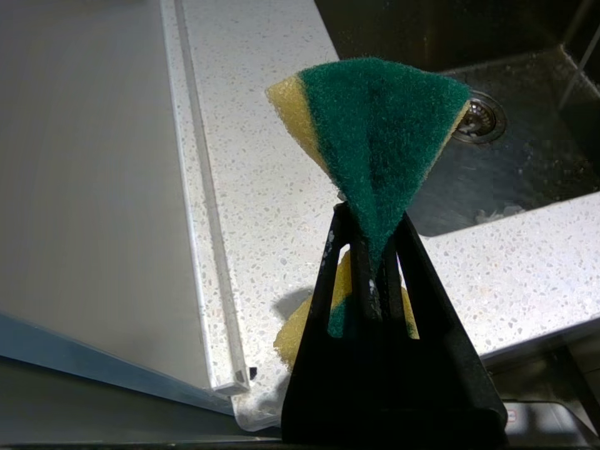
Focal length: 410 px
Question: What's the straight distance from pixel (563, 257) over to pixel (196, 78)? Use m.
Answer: 0.357 m

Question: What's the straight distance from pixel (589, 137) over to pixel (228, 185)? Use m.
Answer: 0.584 m

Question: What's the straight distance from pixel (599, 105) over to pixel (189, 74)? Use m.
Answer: 0.638 m

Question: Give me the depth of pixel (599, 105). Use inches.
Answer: 24.4 in

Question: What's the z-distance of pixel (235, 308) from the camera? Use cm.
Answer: 28.5 cm

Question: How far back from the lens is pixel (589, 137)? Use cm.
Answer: 59.5 cm

